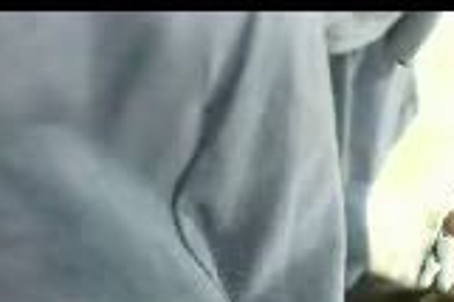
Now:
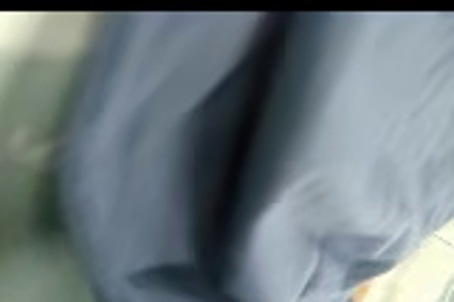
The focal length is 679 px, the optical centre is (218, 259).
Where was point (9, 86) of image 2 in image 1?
out of view
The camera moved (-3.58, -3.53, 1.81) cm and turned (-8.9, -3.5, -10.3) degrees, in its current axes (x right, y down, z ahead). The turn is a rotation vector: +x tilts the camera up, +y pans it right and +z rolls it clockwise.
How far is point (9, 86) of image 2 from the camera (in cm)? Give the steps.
Same point in image 1: out of view, so can't triangulate
Estimated depth ≈ 13.2 cm
